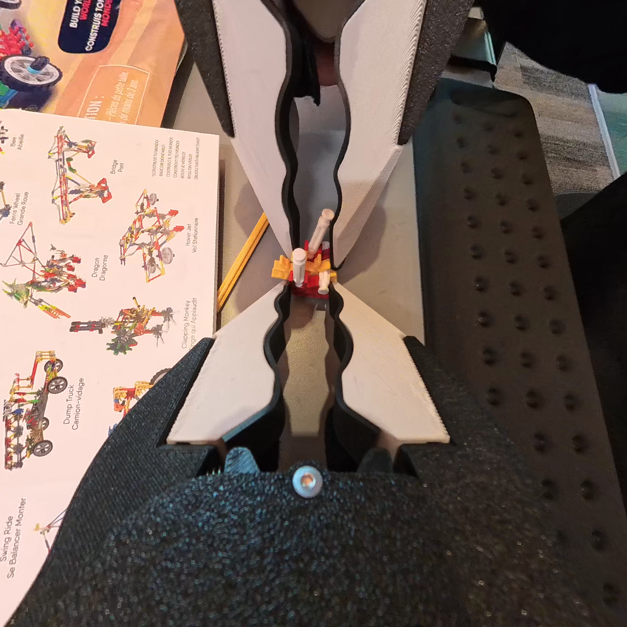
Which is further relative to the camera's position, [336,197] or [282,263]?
[336,197]

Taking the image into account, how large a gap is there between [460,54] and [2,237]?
0.36m

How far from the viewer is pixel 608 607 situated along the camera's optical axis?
0.12 meters

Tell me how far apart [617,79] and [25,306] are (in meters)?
0.42

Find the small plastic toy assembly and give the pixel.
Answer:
(307, 271)

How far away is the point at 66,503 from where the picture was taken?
0.361 ft

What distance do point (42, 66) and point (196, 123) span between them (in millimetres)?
98

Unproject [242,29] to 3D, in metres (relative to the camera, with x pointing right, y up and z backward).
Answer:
(-0.024, 0.095, -0.088)

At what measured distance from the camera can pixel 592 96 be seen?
5.059 feet

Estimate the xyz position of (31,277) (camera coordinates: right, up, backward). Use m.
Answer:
(-0.137, 0.017, -0.127)

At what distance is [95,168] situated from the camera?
0.14 metres

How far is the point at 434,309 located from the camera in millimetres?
163

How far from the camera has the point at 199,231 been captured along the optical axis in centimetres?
14.8

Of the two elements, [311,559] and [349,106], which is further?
[349,106]

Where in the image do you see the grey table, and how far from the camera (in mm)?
[376, 271], 174 mm

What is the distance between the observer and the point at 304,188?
0.594 ft

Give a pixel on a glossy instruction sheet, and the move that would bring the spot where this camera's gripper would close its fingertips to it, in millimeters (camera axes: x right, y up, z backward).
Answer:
[102,254], offset (-109, 15, 16)

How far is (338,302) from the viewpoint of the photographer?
0.388 feet

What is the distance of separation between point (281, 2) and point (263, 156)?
5.1 cm
